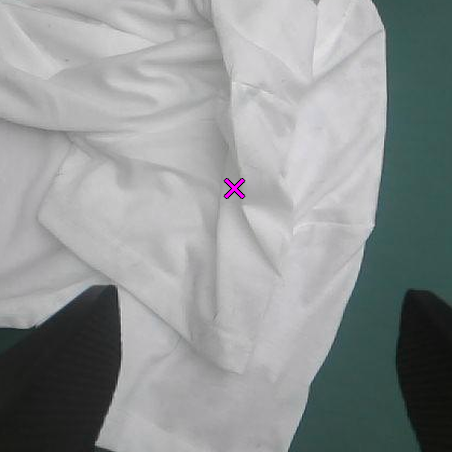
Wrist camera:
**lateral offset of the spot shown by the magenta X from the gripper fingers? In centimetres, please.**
Left by 1.5 centimeters

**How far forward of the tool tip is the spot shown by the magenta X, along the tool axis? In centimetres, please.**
22.9 centimeters

